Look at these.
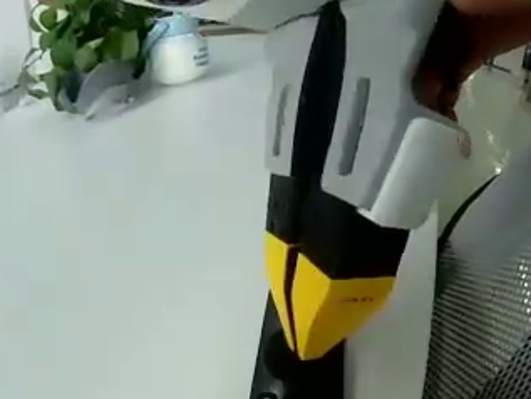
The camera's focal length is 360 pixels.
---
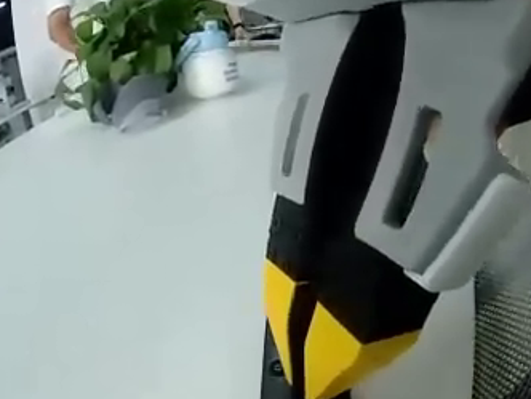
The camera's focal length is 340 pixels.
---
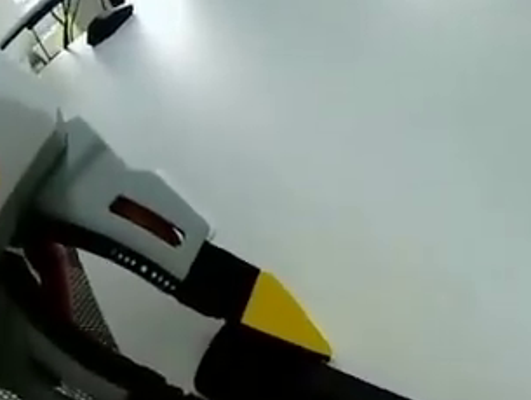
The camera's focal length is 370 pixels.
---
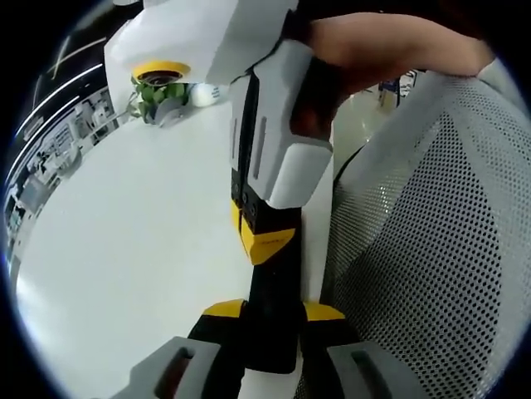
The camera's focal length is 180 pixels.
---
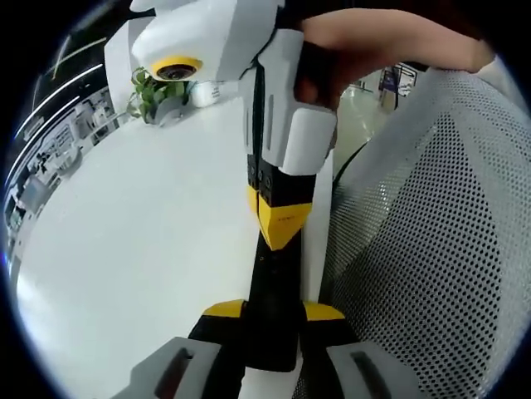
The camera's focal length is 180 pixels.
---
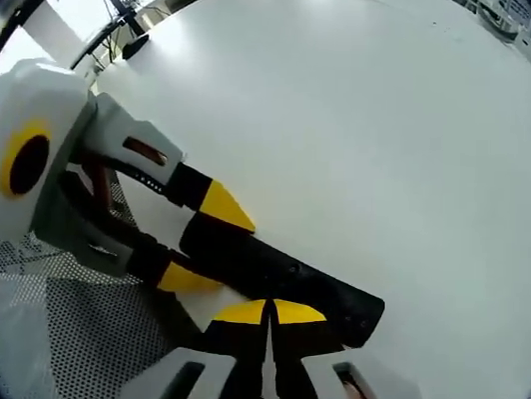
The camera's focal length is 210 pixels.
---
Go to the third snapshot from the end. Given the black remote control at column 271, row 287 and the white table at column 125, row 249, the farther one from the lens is the white table.
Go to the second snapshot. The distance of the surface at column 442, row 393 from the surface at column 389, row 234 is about ten centimetres.
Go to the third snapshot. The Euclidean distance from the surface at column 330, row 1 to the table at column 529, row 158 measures twenty-seven centimetres.
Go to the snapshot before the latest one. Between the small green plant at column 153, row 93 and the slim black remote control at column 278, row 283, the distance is sixty-three centimetres.
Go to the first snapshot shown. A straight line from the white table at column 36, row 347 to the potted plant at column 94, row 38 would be fifty-two centimetres long.
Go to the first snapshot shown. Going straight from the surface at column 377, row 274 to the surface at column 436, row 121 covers five centimetres.
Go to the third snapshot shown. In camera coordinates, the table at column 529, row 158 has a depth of seventeen centimetres.
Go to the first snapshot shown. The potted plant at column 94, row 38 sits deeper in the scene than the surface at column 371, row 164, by forty-two centimetres.
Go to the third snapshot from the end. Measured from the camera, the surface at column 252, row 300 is ten centimetres away.
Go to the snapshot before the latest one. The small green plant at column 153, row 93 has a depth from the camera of thirty-seven centimetres.
